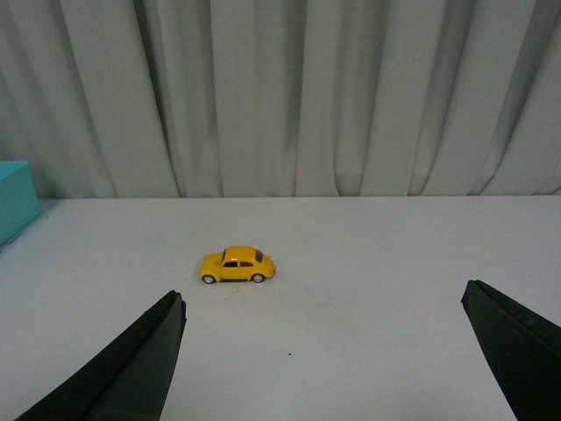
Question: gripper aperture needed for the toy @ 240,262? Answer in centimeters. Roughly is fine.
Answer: Roughly 5 centimeters.

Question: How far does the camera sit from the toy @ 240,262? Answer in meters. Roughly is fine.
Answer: Roughly 0.45 meters.

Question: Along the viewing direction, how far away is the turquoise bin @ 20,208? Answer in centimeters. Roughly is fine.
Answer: Roughly 59 centimeters.

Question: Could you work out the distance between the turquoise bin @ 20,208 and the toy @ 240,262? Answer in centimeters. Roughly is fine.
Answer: Roughly 42 centimeters.

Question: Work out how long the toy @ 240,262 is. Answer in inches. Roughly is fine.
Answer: Roughly 4 inches.

